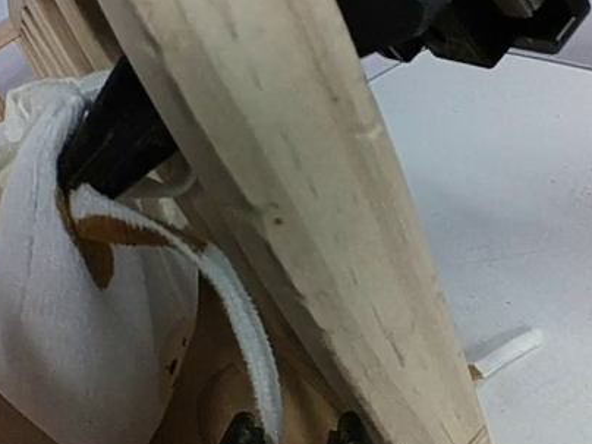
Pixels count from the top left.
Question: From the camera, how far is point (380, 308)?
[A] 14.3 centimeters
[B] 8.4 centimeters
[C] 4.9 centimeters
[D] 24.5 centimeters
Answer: B

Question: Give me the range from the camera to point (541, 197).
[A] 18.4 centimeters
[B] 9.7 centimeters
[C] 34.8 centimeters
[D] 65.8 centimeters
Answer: C

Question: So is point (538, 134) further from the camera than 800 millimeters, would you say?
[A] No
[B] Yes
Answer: A

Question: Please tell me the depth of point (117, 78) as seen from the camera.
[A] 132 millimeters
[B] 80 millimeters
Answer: B

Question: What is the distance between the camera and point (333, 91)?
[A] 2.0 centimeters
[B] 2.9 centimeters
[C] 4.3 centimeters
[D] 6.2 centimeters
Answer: D

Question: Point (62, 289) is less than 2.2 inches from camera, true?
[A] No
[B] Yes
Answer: A

